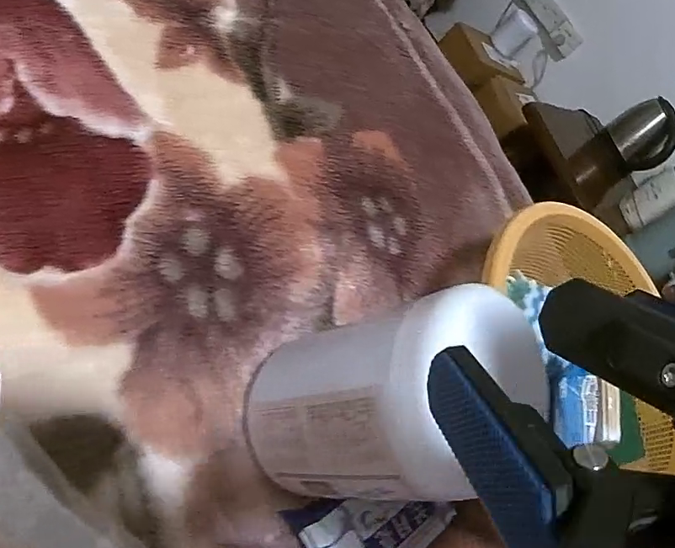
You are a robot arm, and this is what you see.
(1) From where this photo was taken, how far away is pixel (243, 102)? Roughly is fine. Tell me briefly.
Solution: Pixel (243, 102) lies at roughly 383 mm from the camera.
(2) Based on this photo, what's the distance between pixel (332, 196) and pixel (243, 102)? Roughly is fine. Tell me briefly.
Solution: The segment joining pixel (332, 196) and pixel (243, 102) has a length of 101 mm.
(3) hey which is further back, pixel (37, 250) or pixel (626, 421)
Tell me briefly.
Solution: Of pixel (37, 250) and pixel (626, 421), the one farther from the camera is pixel (626, 421).
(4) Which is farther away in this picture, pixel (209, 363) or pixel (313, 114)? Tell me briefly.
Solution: Between pixel (209, 363) and pixel (313, 114), the object deeper in the scene is pixel (313, 114).
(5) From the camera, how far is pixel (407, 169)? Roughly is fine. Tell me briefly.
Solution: Pixel (407, 169) sits 459 mm from the camera.
